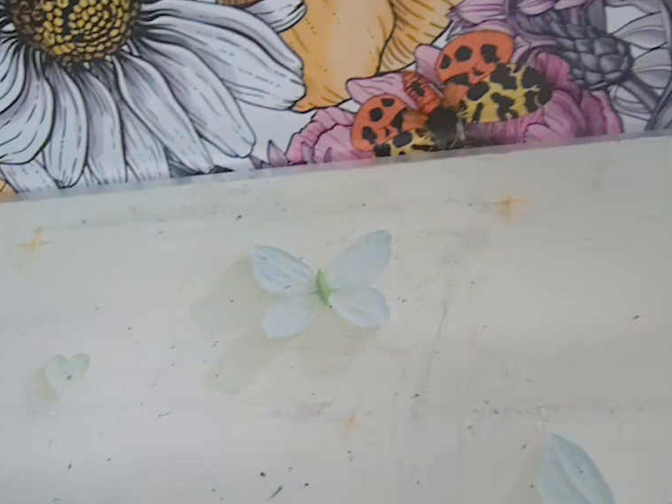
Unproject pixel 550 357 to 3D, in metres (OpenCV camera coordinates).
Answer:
(0.130, 0.062, 0.358)

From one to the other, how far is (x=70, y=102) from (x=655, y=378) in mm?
470

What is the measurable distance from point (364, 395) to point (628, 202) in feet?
0.736

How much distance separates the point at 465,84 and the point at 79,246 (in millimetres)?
323

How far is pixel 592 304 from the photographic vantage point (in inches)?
14.88

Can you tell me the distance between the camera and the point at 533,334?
37.0 centimetres

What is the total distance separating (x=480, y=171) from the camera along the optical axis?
18.57 inches

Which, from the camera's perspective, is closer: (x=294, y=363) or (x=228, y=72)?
(x=294, y=363)

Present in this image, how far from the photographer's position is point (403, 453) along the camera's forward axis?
33.2cm

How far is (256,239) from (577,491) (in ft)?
0.914

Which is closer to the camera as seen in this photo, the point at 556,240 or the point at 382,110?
the point at 556,240

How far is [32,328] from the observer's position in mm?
443

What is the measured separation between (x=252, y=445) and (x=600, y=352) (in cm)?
21.5

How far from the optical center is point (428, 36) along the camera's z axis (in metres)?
0.463

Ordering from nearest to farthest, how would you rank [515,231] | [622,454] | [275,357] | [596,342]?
1. [622,454]
2. [596,342]
3. [275,357]
4. [515,231]

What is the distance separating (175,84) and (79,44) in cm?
7.1

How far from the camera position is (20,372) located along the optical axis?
16.45 inches

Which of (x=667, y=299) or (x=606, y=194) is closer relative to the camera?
(x=667, y=299)

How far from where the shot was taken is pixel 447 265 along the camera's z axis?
1.369ft

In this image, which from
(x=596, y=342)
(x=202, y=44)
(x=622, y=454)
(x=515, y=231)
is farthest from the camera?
(x=202, y=44)

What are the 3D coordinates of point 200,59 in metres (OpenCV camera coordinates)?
(-0.101, -0.127, 0.487)

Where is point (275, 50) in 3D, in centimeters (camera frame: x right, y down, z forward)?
(-4.4, -13.0, 47.7)

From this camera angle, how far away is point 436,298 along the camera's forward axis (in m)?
0.402
